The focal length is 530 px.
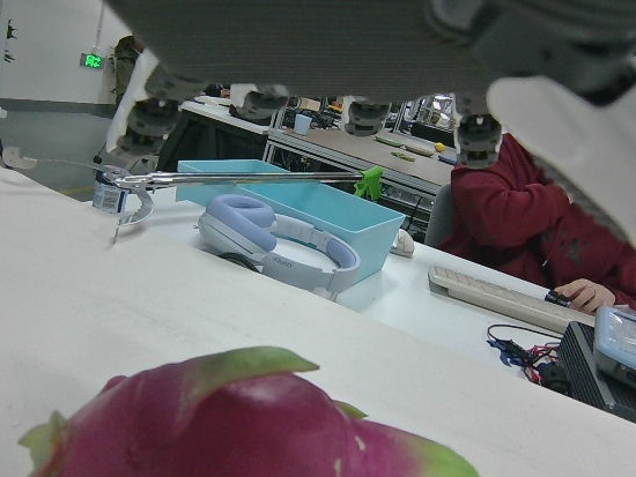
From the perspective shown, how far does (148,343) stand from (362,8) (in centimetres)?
34.4

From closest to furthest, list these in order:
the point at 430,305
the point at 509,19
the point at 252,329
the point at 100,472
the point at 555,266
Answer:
the point at 509,19, the point at 100,472, the point at 252,329, the point at 430,305, the point at 555,266

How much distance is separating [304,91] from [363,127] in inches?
4.21

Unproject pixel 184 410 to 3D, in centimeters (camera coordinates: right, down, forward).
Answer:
(-4.2, 5.4, 16.9)

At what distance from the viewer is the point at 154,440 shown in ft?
0.540

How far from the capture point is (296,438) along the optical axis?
173 millimetres

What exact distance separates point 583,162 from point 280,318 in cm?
40.9

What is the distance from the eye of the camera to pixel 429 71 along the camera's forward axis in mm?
84

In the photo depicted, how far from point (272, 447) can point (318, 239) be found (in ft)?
1.815

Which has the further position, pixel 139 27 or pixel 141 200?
pixel 141 200

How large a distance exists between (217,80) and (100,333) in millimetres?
324

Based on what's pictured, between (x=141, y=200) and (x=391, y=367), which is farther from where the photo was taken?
(x=141, y=200)

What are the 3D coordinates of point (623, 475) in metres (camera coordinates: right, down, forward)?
(0.218, 0.169, 0.385)

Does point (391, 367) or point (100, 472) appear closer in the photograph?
point (100, 472)

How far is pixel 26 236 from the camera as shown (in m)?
0.482

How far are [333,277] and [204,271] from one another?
0.146m

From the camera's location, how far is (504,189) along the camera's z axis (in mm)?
1232

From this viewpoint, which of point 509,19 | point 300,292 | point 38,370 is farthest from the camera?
point 300,292

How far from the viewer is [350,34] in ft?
0.257

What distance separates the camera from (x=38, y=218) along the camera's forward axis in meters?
0.527

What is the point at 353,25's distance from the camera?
7.7cm

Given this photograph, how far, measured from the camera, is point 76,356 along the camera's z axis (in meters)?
0.341

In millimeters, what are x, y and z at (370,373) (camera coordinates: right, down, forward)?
(41, 107, 425)
